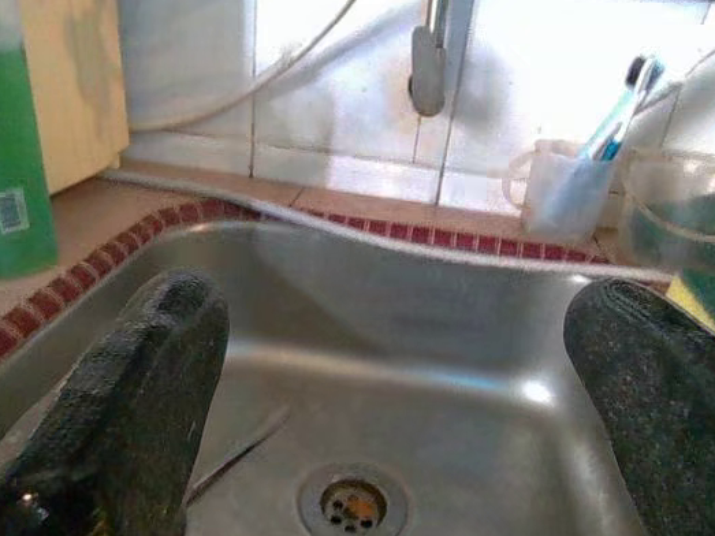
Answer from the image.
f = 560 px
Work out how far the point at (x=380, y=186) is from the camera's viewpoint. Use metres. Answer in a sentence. The point at (x=380, y=186) appears at a camera distance of 0.550 m.
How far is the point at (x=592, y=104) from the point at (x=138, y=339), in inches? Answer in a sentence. The point at (x=138, y=339) lies at a distance from the point at (x=592, y=104) of about 20.1 in.
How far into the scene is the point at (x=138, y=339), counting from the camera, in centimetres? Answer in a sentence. Measured from the camera, the point at (x=138, y=339) is 7.3 cm away.
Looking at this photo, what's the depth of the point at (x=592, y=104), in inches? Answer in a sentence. Measured from the camera, the point at (x=592, y=104) is 19.4 in away.
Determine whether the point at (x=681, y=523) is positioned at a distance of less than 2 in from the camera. No
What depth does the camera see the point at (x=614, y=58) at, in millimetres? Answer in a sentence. In camera coordinates, the point at (x=614, y=58) has a depth of 475 mm.
